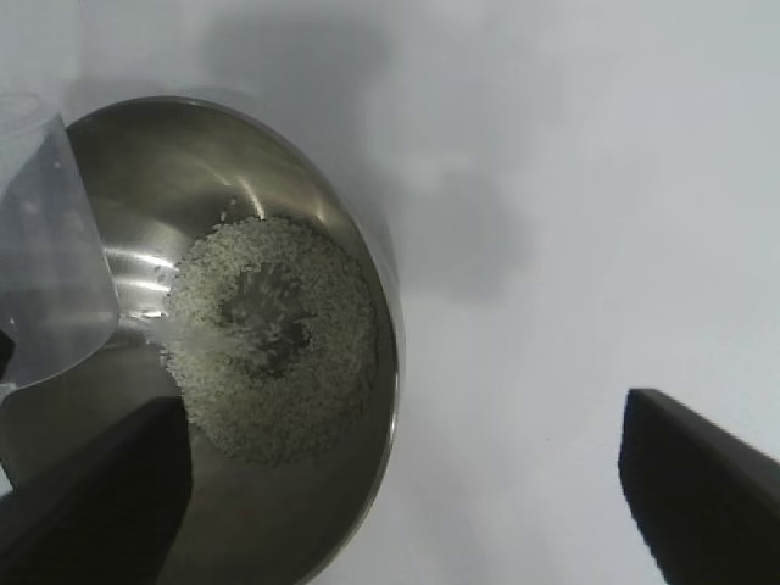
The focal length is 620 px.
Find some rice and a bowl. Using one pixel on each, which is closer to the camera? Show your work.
Rice: at (272, 354), depth ≈ 30.7 cm
Bowl: at (166, 163), depth ≈ 27.7 cm
Compare the depths: 27.7 < 30.7
Closer: bowl
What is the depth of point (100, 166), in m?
0.266
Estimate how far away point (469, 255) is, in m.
0.291
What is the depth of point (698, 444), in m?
0.095
